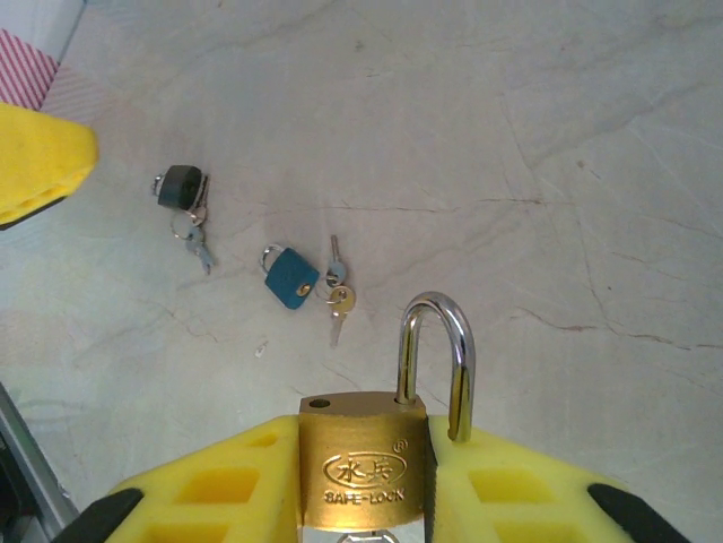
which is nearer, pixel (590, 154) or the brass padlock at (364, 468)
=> the brass padlock at (364, 468)
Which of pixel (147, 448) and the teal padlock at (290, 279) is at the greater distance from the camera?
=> My answer is pixel (147, 448).
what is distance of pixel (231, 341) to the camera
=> It's roughly 261 mm from the lens.
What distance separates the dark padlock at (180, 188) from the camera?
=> Around 307 mm.
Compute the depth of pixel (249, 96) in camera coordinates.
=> Depth: 313 mm.
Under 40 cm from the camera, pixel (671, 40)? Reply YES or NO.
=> YES
